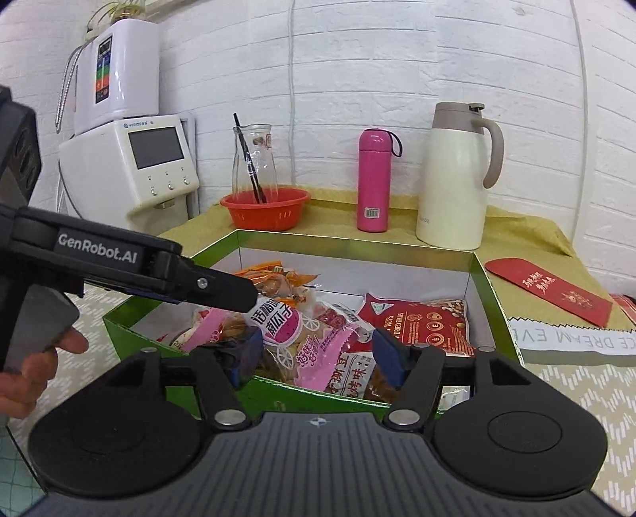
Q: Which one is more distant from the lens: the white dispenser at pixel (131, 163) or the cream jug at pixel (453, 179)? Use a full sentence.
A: For the white dispenser at pixel (131, 163) versus the cream jug at pixel (453, 179), the deeper object is the white dispenser.
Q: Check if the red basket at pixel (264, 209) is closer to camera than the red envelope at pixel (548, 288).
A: Nope.
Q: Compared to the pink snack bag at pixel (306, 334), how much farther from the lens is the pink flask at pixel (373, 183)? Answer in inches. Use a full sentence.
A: The pink flask at pixel (373, 183) sits deeper in the scene than the pink snack bag at pixel (306, 334), by 13.4 in.
